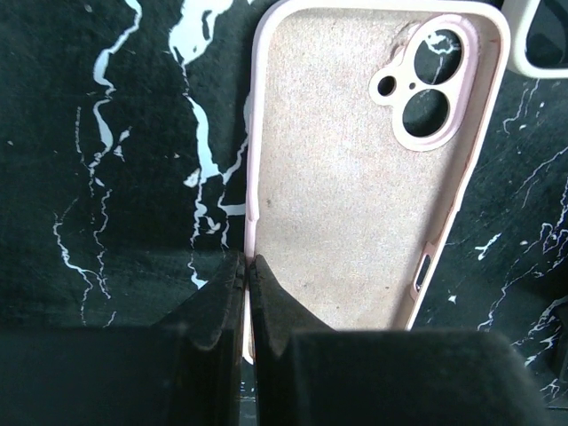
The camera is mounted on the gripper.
- depth at the spot at pixel (550, 263): 8 inches.
- the phone case at (344, 177) depth from viewpoint: 6 inches.
- the spot at pixel (49, 80) vs the spot at pixel (17, 247) nearer: The spot at pixel (49, 80).
- larger camera distance the spot at pixel (184, 310) or the spot at pixel (247, 65): The spot at pixel (247, 65).
